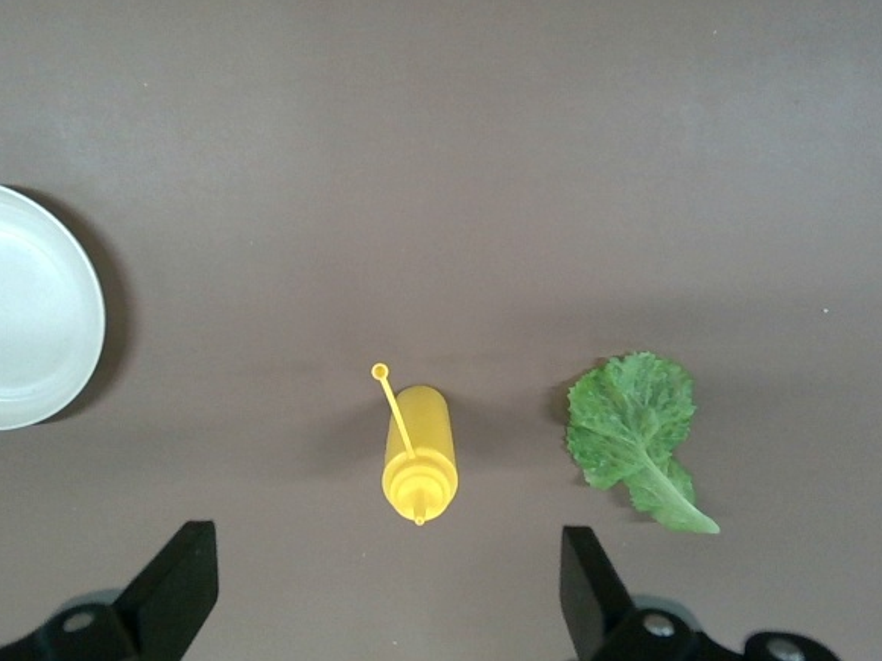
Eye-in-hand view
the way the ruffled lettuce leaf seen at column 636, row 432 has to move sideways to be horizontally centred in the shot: left.
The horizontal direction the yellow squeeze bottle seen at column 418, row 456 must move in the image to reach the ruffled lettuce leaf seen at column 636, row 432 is right.
